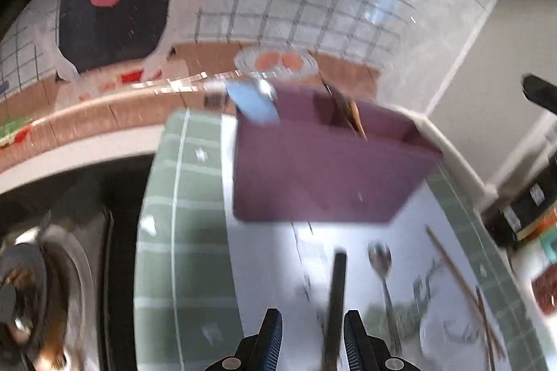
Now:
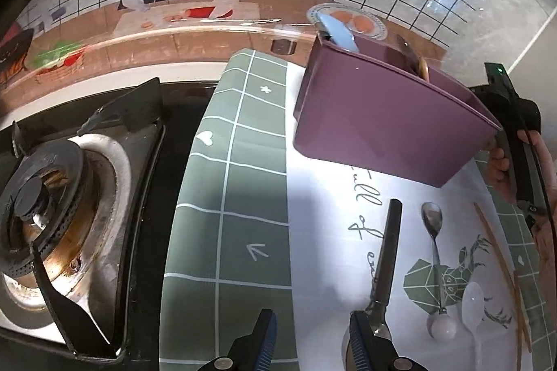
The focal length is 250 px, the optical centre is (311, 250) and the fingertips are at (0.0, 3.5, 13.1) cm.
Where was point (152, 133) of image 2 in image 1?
[101, 222]
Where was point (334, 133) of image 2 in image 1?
[271, 196]
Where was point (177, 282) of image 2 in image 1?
out of view
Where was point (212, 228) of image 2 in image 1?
[169, 319]
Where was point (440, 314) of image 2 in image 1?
[397, 352]
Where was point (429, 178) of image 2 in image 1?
[375, 216]
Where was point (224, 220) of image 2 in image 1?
[177, 309]
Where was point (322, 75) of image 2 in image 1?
[245, 151]
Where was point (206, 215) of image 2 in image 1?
[161, 308]
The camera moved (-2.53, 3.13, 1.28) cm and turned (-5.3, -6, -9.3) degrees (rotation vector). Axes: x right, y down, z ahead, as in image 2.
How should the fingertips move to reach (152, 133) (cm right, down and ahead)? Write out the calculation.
Same point in image 1: (101, 222)
Lens distortion: too large to triangulate
Depth ≈ 16.6 cm
Right of the camera ≈ -13.6 cm
Down from the camera ≈ -10.0 cm
From the fingertips = (right, down, depth) − fingertips = (-13.6, -10.0, 16.6) − (0.0, 3.5, 13.1) = (-13.6, -13.5, 3.5) cm
Between the fingers? no
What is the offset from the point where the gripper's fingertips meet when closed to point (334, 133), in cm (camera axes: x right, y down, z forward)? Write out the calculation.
Same point in image 1: (271, 196)
Lens distortion: too large to triangulate
Depth ≈ 18.9 cm
Right of the camera ≈ 1.9 cm
Down from the camera ≈ -9.6 cm
From the fingertips = (right, down, depth) − fingertips = (1.9, -9.6, 18.9) − (0.0, 3.5, 13.1) = (1.9, -13.1, 5.8) cm
Between the fingers? no
